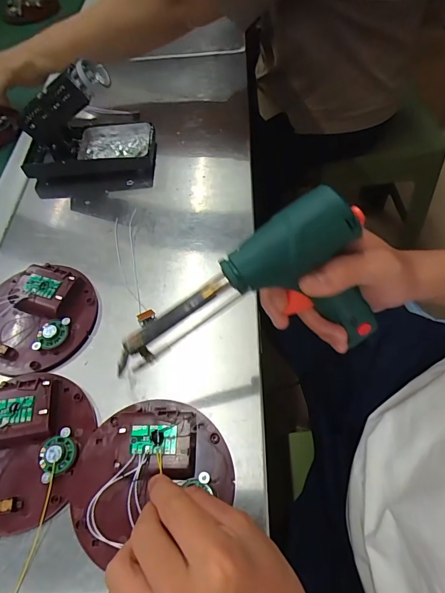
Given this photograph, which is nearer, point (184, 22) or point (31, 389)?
point (31, 389)

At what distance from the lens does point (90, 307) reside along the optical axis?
372 millimetres

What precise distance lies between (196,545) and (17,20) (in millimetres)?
1154

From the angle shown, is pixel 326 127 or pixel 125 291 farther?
pixel 326 127

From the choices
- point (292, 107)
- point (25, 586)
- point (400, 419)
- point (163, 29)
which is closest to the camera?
point (25, 586)

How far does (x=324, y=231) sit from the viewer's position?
226 mm

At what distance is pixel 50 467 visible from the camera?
28.6 centimetres

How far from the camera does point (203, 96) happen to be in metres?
0.689

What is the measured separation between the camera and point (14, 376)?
0.343 metres

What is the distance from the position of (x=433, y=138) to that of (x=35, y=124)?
878 mm

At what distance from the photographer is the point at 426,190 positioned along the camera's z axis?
99.3 centimetres

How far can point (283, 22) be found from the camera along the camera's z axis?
0.615 metres

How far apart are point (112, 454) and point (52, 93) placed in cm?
40.6

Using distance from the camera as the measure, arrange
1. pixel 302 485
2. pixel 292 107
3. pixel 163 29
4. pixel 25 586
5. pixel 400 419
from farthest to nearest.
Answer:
1. pixel 292 107
2. pixel 163 29
3. pixel 302 485
4. pixel 400 419
5. pixel 25 586

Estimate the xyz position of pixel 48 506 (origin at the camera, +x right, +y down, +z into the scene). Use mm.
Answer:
(-132, 159, 278)

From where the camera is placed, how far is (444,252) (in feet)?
0.975

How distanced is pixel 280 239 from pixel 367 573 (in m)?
0.315

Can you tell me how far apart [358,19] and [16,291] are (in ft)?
2.260

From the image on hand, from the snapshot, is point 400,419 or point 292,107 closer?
point 400,419

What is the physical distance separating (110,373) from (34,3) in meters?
0.956

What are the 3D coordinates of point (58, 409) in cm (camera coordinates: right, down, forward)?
(-14.0, 9.7, 31.5)

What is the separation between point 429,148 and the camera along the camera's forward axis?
899 millimetres

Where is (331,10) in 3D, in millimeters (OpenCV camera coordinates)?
(178, -468, 600)
